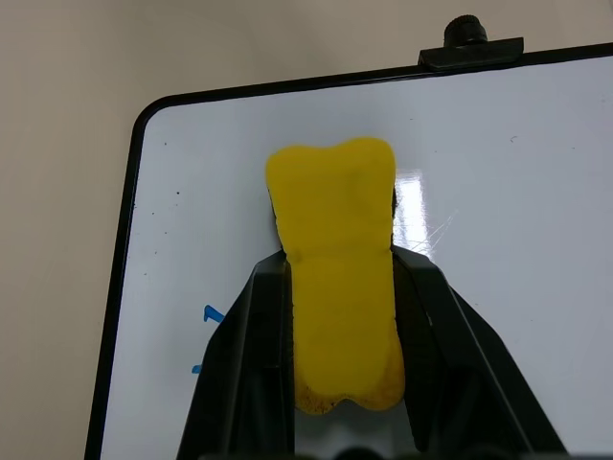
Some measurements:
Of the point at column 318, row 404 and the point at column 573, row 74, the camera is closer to the point at column 318, row 404.
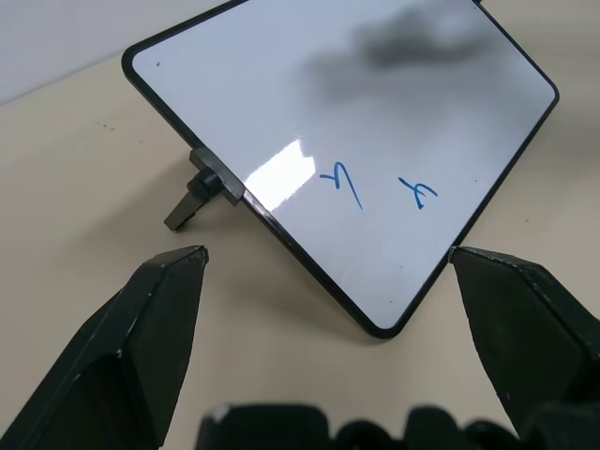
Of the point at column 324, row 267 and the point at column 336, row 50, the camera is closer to the point at column 324, row 267.
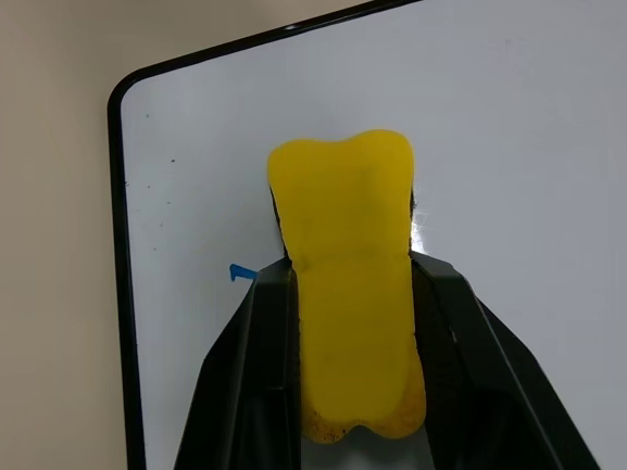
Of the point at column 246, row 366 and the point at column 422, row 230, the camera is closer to the point at column 246, row 366.
